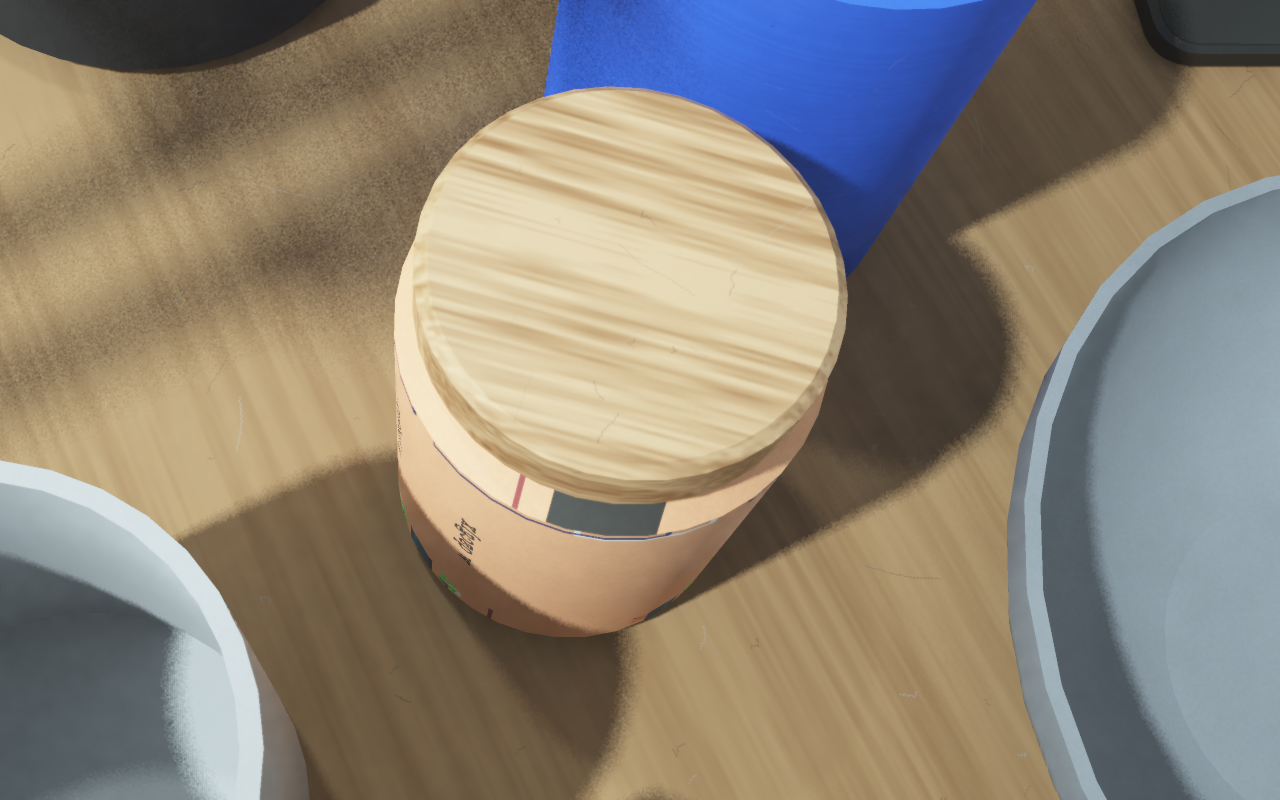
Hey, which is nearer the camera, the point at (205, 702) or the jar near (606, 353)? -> The jar near (606, 353)
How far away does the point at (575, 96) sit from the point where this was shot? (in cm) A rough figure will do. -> 20 centimeters
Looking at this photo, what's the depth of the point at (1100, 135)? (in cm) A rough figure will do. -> 34 centimeters
